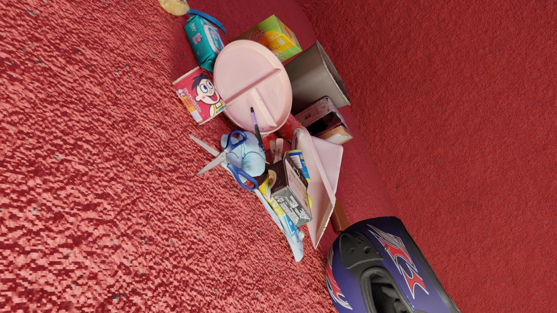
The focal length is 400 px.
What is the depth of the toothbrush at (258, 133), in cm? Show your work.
Opposite edges: (251, 107), (264, 153)
Real span parallel to the image plane ≈ 11.0 cm
Span in pixels = sqrt((264 - 251)^2 + (153 - 107)^2) = 48 px
Depth = focal length * real span / span in pixels = 400 * 11.0 / 48 = 91.7 cm
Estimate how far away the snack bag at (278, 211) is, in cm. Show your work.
Opposite edges: (262, 175), (303, 255)
Real span parallel to the image plane ≈ 20.2 cm
Span in pixels = sqrt((303 - 262)^2 + (255 - 175)^2) = 90 px
Depth = focal length * real span / span in pixels = 400 * 20.2 / 90 = 89.8 cm
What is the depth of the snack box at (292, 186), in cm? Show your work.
Opposite edges: (272, 164), (310, 221)
Real span parallel to the image plane ≈ 15.2 cm
Span in pixels = sqrt((310 - 272)^2 + (221 - 164)^2) = 69 px
Depth = focal length * real span / span in pixels = 400 * 15.2 / 69 = 88.1 cm
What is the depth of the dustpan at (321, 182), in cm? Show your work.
Opposite edges: (295, 129), (317, 246)
Real span parallel to the image plane ≈ 30.3 cm
Span in pixels = sqrt((317 - 295)^2 + (246 - 129)^2) = 119 px
Depth = focal length * real span / span in pixels = 400 * 30.3 / 119 = 101.8 cm
